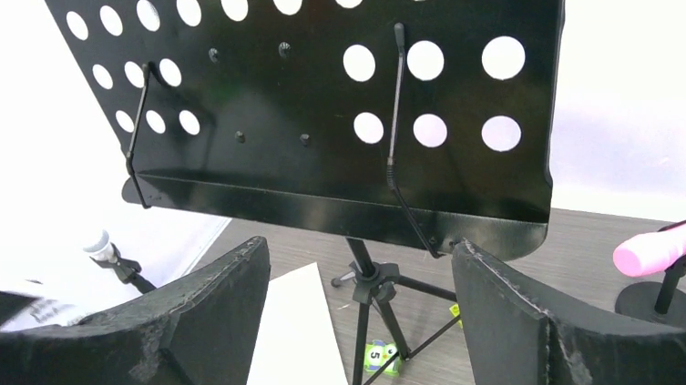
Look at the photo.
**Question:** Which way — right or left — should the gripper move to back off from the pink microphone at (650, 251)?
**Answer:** left

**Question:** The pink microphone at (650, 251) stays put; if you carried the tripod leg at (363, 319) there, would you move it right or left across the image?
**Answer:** right

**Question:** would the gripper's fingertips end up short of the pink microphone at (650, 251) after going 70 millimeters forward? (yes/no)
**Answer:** yes

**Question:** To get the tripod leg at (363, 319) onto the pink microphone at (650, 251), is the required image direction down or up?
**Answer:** up

